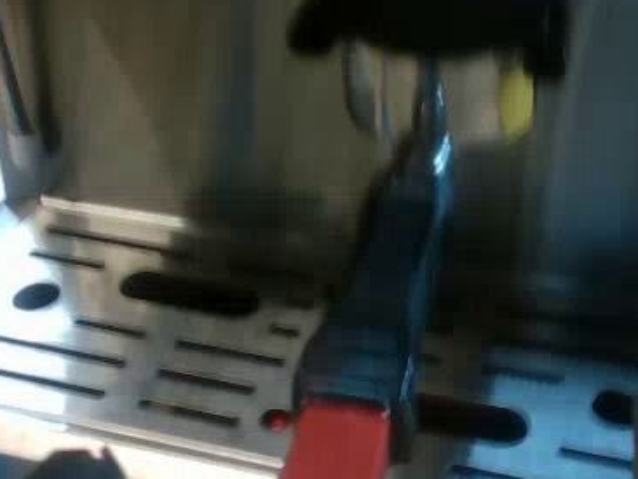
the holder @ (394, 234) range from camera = 10 inches
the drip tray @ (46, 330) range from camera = 16 inches
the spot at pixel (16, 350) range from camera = 15 inches
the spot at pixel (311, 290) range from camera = 16 inches
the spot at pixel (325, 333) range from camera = 9 inches
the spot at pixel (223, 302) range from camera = 16 inches
